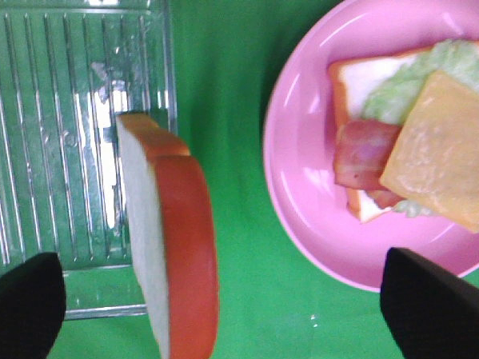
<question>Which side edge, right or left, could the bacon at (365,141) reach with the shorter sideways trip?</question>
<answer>right</answer>
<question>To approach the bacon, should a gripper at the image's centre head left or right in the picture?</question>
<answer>right</answer>
